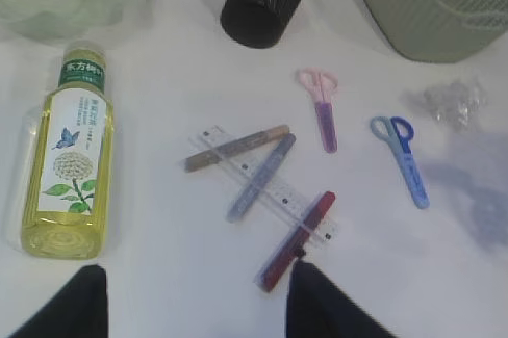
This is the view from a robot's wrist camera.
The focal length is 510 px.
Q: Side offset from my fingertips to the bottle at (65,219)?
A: Left: 3.6 inches
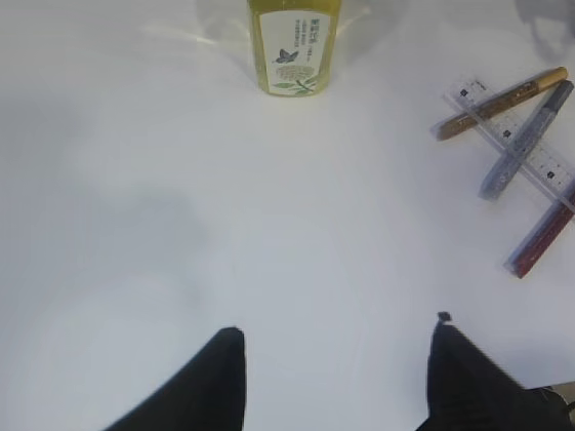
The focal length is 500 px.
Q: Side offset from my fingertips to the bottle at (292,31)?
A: Left: 1.1 inches
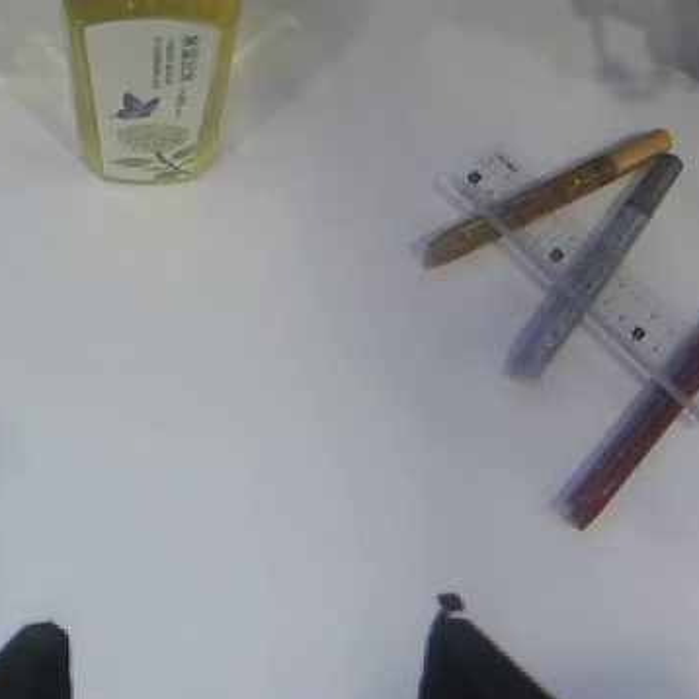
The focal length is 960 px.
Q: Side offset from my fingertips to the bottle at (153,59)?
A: Left: 1.2 inches
